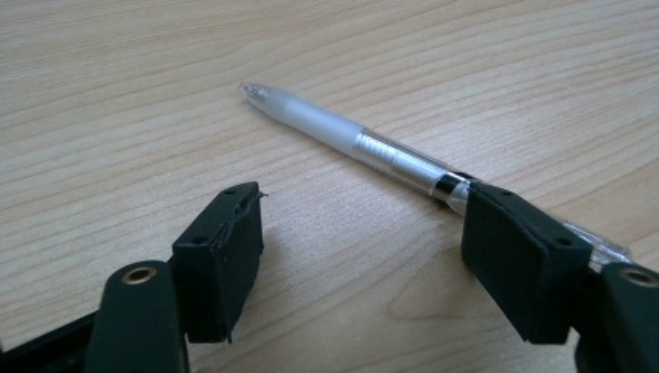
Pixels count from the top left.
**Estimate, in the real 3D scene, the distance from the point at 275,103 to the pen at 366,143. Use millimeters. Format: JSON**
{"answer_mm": 39}

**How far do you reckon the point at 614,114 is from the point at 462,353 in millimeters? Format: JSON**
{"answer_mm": 118}

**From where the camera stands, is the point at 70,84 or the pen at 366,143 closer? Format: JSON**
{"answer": "pen at 366,143"}

